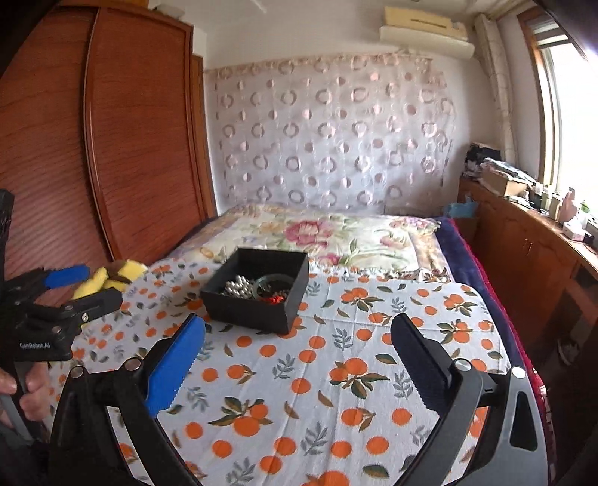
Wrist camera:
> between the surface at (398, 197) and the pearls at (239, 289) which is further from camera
the surface at (398, 197)
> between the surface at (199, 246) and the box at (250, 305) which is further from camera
the surface at (199, 246)
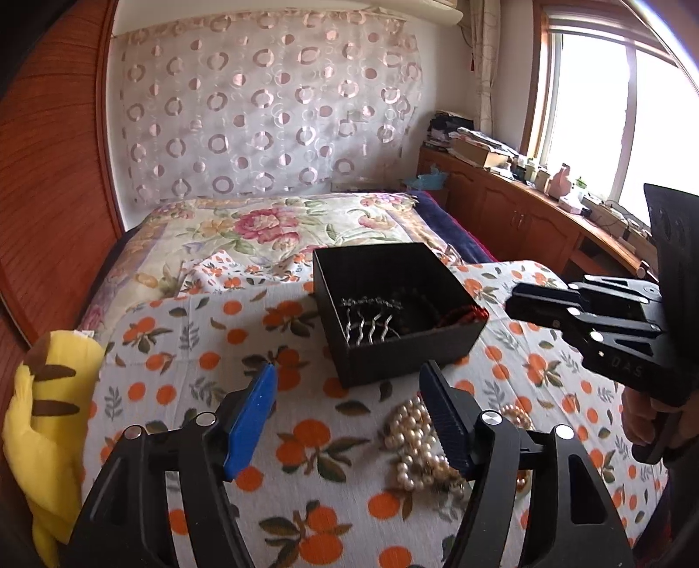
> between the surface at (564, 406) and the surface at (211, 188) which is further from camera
the surface at (211, 188)
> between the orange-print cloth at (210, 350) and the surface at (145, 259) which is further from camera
the surface at (145, 259)
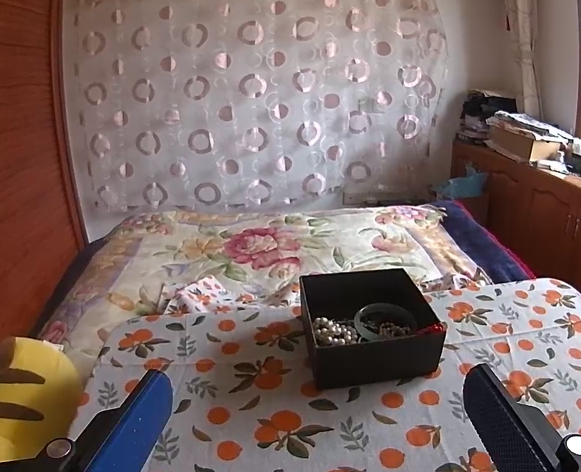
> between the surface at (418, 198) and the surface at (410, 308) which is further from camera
the surface at (418, 198)
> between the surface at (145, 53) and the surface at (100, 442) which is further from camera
the surface at (145, 53)
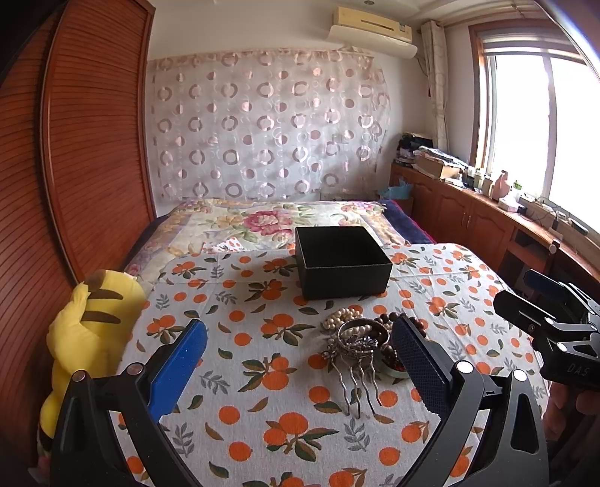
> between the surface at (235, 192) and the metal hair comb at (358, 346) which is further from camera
the surface at (235, 192)
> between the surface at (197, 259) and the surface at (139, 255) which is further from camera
the surface at (139, 255)
